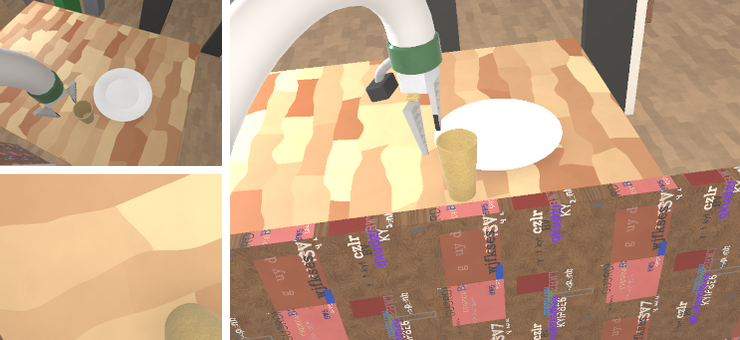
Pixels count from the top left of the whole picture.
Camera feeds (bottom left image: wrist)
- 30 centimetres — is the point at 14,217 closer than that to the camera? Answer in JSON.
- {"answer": true}
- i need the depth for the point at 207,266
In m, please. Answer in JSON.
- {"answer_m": 0.213}
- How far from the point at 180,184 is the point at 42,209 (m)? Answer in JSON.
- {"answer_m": 0.117}
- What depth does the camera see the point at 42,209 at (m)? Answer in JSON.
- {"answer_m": 0.226}
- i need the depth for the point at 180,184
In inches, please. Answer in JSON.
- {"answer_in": 8.3}
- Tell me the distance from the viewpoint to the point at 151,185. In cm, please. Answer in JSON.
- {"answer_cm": 21.3}
